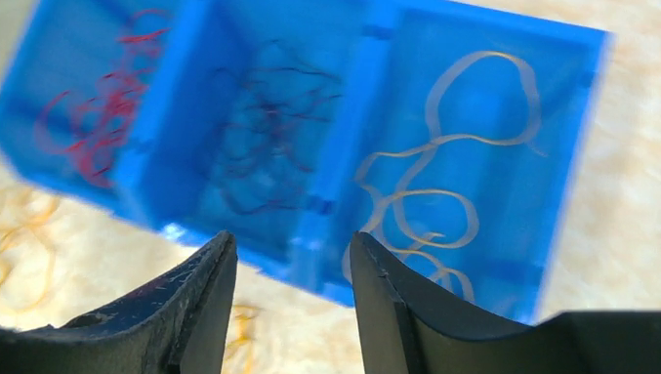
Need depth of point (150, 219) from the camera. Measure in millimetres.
Depth: 353 millimetres.
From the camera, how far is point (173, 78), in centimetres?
Approximately 32.7 centimetres.
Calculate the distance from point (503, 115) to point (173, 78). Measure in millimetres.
Looks like 294 millimetres.
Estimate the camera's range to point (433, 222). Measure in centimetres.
Its depth is about 39.2 centimetres.
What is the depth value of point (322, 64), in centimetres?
Estimated at 42.3 centimetres.
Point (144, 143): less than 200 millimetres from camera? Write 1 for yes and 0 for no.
0
